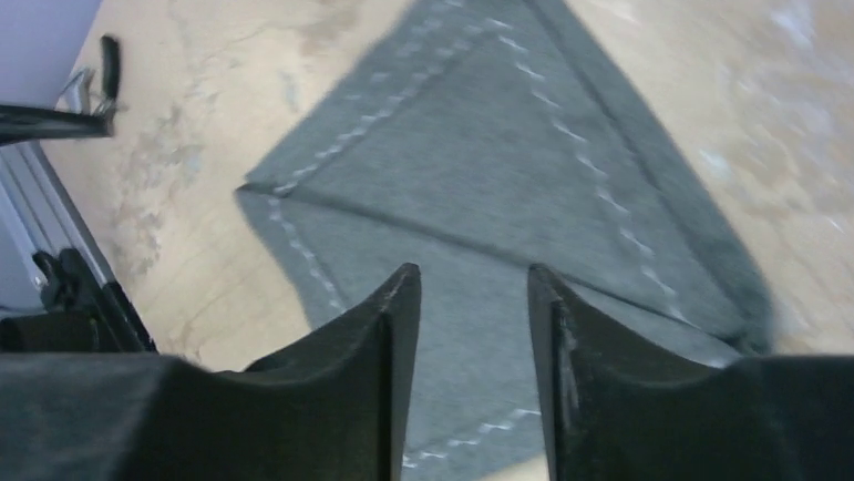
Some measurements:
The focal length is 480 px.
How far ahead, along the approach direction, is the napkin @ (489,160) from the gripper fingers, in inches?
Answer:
4.9
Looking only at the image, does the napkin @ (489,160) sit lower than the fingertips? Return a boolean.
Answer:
false
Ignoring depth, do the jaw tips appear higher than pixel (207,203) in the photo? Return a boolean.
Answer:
false
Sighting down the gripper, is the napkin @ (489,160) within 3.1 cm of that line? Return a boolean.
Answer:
false
